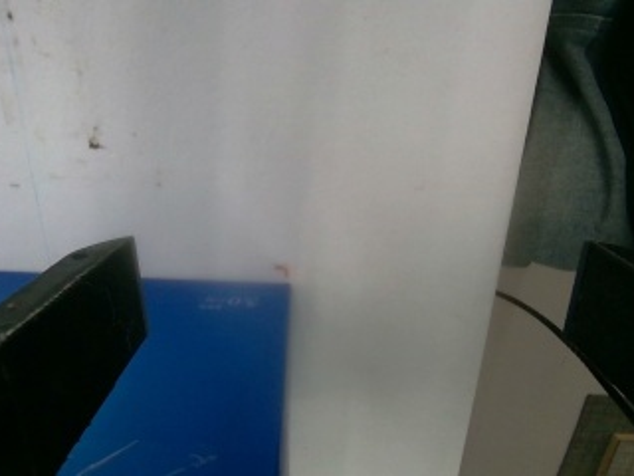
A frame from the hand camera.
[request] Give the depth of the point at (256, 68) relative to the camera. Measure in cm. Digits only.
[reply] 24.1
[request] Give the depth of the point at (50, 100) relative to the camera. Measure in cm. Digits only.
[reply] 24.3
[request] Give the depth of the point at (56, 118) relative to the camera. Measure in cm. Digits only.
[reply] 24.7
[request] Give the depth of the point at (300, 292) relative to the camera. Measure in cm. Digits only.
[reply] 28.8
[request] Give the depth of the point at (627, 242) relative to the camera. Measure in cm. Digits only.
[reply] 36.8
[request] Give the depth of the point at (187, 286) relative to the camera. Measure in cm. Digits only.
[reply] 27.3
